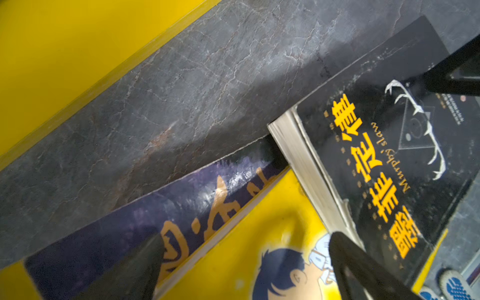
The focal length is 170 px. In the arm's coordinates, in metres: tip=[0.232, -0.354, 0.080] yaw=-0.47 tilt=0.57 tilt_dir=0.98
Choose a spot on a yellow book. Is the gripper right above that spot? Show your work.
Yellow book: pixel (234, 259)
Going straight down, the gripper lands at: (240, 242)
Error right in the picture ≈ -0.004 m
Error up in the picture ≈ -0.008 m
Picture right, in the arm's axes = (cos(yaw), sin(yaw)) = (cos(-0.47), sin(-0.47)) = (0.892, -0.453)
Picture up, in the arm's axes = (-sin(yaw), cos(yaw)) = (0.453, 0.892)
Move = error right × picture right + error up × picture up = -0.004 × (0.892, -0.453) + (-0.008) × (0.453, 0.892) = (-0.007, -0.005) m
Target = tip + move = (0.232, -0.354) + (-0.007, -0.005) = (0.225, -0.359) m
Distance to move = √((-0.007)² + (-0.005)²) = 0.009 m
Lined up (within 0.02 m)? 0.009 < 0.02, so yes
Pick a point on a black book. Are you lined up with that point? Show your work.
Black book: pixel (389, 155)
Going straight down, the gripper lands at: (240, 242)
Error right in the picture ≈ 0.113 m
Error up in the picture ≈ 0.049 m
Picture right, in the arm's axes = (cos(yaw), sin(yaw)) = (cos(-0.47), sin(-0.47)) = (0.892, -0.453)
Picture up, in the arm's axes = (-sin(yaw), cos(yaw)) = (0.453, 0.892)
Move = error right × picture right + error up × picture up = 0.113 × (0.892, -0.453) + 0.049 × (0.453, 0.892) = (0.123, -0.007) m
Target = tip + move = (0.232, -0.354) + (0.123, -0.007) = (0.355, -0.361) m
Distance to move = √(0.123² + (-0.007)²) = 0.123 m
Lined up (within 0.02 m)? 0.123 ≥ 0.02, so no
